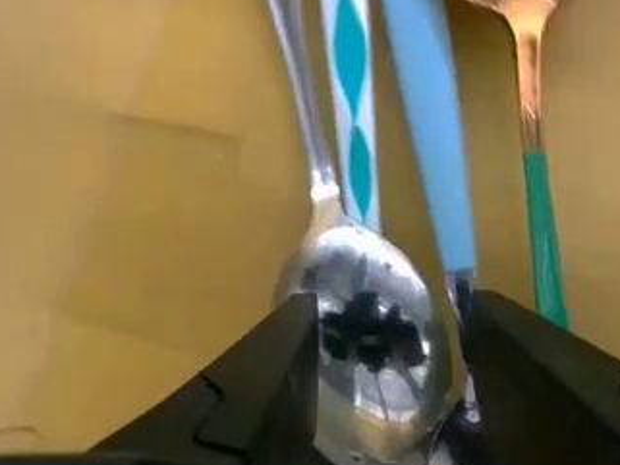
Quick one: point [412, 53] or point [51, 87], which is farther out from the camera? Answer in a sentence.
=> Out of point [51, 87] and point [412, 53], the one further from the camera is point [51, 87].
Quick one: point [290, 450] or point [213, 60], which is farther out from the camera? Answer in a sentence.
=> Out of point [213, 60] and point [290, 450], the one further from the camera is point [213, 60].
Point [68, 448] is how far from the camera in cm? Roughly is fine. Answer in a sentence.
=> The distance from the camera to point [68, 448] is 16 centimeters.
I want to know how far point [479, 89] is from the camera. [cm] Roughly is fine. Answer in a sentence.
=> The distance from the camera to point [479, 89] is 16 centimeters.
